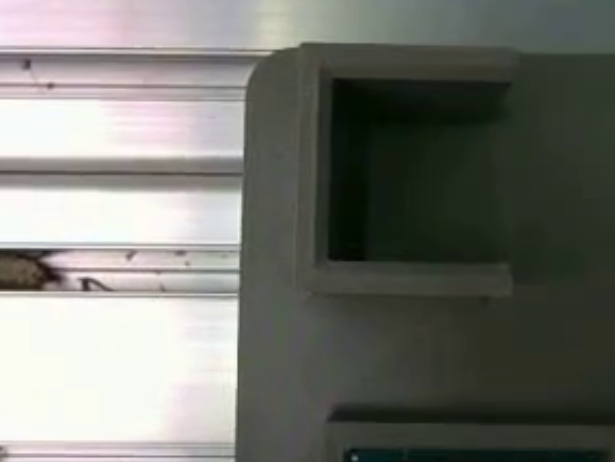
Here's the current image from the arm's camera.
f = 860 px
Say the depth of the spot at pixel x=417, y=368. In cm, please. 16.5
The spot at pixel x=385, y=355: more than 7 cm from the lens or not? yep
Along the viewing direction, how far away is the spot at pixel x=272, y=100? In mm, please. 171
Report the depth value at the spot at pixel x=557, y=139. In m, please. 0.165
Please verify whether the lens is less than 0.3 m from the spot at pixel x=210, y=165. yep
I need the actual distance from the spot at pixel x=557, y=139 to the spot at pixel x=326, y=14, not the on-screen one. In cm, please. 5.3
